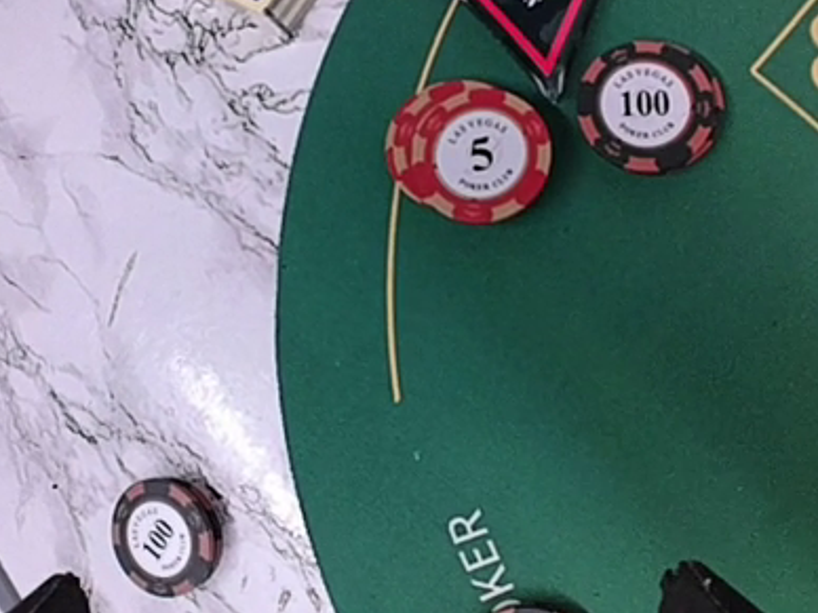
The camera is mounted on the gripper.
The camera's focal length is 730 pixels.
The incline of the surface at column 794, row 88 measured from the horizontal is 0°.
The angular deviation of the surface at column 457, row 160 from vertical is 88°.
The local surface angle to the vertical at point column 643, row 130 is 89°.
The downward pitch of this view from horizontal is 72°.
